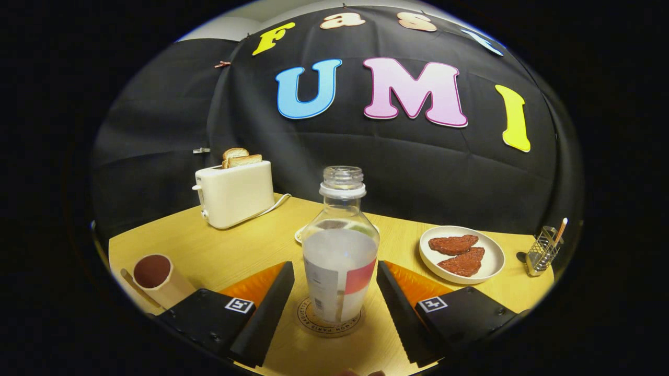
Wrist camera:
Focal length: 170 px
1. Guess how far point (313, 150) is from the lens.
60.7 cm
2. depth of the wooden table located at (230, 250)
28.6 cm
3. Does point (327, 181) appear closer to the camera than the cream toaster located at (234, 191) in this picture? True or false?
true
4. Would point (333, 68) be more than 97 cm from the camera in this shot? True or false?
false
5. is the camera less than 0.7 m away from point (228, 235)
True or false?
true
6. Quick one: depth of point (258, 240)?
33.4 cm
